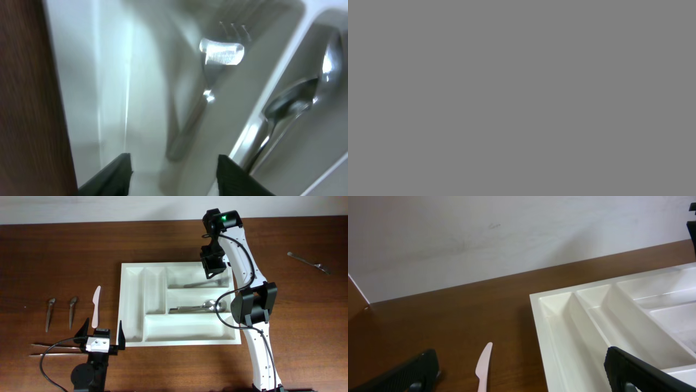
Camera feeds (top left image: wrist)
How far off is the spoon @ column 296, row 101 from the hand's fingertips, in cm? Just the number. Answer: 12.7
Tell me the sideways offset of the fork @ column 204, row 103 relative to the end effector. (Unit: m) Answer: right by 0.028
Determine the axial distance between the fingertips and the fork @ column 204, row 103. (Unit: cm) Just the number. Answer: 7.2
